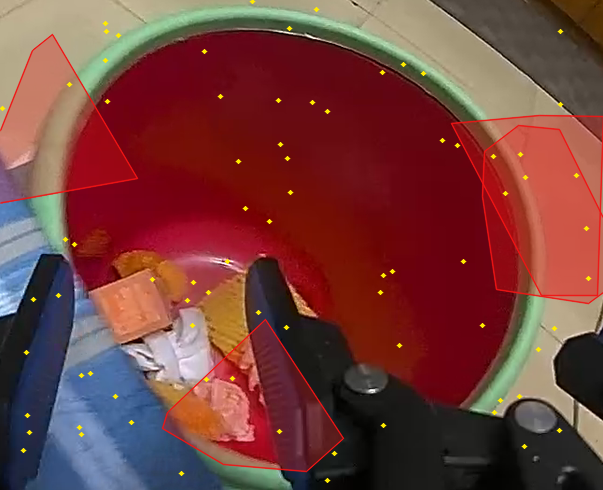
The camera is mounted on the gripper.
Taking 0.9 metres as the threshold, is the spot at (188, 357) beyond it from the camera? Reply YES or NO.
NO.
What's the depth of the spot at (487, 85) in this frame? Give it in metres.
1.39 metres.
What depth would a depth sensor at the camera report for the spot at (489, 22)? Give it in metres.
1.56 metres.
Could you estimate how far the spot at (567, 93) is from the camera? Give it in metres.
1.56 metres.
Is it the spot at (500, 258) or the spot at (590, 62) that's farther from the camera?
The spot at (590, 62).
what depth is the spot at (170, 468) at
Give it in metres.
0.15 metres.
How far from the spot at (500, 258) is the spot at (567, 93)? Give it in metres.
1.51 metres.
